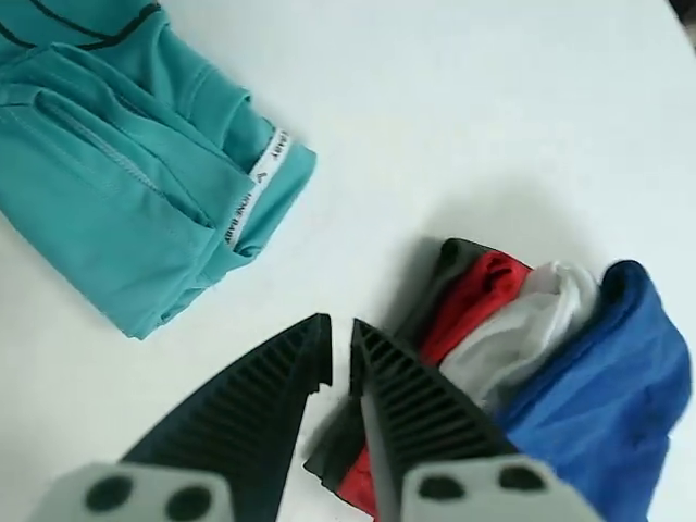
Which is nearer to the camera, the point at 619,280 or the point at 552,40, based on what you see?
the point at 619,280

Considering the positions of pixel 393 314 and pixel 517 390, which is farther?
pixel 393 314

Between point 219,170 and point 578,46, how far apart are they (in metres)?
0.231

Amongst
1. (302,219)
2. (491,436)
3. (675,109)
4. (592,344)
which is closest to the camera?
(491,436)

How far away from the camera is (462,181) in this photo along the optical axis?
0.289 m

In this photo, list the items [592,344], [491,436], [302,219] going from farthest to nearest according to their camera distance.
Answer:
[302,219] > [592,344] > [491,436]

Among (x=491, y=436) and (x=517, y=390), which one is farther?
(x=517, y=390)

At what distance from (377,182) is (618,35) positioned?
0.186 meters

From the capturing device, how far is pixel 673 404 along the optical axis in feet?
0.883

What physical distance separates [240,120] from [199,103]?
20 millimetres

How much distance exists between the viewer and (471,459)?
0.083 m

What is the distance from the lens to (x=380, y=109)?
0.272m

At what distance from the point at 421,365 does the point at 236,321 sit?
0.554 ft

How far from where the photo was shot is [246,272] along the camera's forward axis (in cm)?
26.0

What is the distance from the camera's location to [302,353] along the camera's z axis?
0.118 m

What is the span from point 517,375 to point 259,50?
0.205 metres

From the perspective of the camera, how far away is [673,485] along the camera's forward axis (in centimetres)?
35.8

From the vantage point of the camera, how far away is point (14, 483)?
9.33 inches

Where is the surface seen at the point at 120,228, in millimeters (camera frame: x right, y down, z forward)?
(-112, -15, 232)

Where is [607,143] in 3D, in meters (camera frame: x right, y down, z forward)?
(0.160, -0.076, 0.316)

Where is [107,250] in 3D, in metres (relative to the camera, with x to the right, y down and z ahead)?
(-0.118, -0.005, 0.232)

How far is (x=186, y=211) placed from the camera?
23.7cm

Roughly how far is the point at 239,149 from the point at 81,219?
0.080 meters
